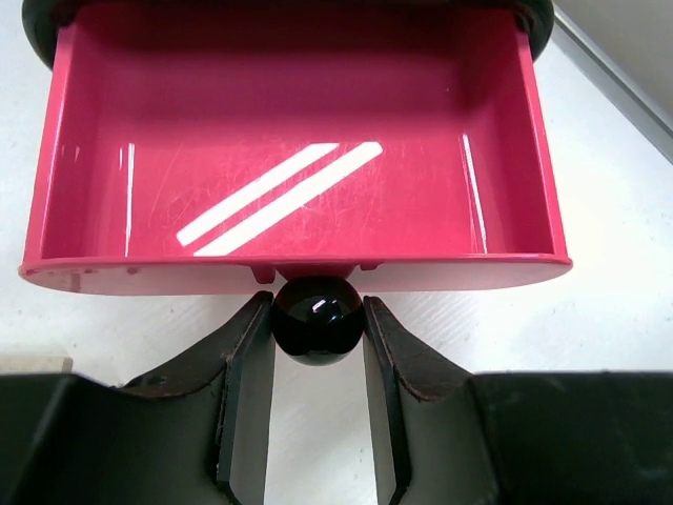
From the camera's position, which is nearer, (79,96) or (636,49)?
(79,96)

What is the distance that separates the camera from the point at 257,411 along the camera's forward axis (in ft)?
0.349

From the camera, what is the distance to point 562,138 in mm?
354

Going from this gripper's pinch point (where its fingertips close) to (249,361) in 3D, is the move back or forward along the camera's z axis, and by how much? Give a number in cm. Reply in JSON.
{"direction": "back", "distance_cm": 5.2}

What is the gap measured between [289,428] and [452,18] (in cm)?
24.2

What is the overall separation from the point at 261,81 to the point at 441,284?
11.3 cm

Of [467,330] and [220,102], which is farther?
[467,330]

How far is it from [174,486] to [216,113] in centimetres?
14.6

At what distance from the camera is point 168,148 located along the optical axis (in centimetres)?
16.3

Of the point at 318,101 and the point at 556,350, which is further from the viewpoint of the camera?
the point at 556,350

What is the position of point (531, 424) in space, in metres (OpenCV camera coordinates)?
(0.015, 0.013, 0.032)

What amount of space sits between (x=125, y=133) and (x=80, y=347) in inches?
6.33

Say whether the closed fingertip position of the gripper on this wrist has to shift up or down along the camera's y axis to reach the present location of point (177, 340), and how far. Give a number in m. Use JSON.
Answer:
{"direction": "down", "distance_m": 0.036}

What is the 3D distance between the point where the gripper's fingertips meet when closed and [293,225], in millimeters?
35

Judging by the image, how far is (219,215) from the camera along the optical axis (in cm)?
16.1

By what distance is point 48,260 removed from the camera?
0.361 ft

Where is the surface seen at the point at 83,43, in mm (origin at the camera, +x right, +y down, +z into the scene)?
(-88, -74, 141)

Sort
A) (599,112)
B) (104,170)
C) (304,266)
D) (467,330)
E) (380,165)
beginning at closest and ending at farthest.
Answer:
(304,266)
(104,170)
(380,165)
(467,330)
(599,112)

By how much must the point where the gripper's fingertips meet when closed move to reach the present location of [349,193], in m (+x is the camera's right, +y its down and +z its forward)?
(0.010, -0.043, 0.020)

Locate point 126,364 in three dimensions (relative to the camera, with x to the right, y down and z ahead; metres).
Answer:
(-0.133, 0.066, 0.255)

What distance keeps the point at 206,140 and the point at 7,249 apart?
0.194 meters

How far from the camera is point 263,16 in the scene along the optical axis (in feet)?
0.571

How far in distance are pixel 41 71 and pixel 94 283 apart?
0.276 m

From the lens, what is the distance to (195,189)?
162mm

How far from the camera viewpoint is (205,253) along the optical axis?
0.158m

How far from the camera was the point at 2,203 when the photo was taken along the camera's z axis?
0.895ft

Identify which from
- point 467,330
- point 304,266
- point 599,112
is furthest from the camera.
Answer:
point 599,112
